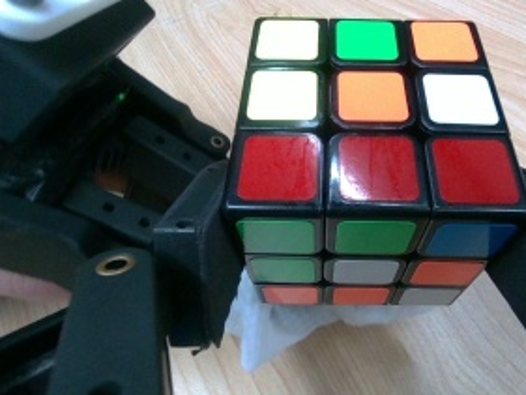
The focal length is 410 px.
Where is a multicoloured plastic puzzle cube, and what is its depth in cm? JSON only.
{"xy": [375, 193], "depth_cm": 6.6}
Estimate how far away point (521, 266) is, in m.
0.074
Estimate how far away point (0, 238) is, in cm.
9.6
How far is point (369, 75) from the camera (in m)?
0.080
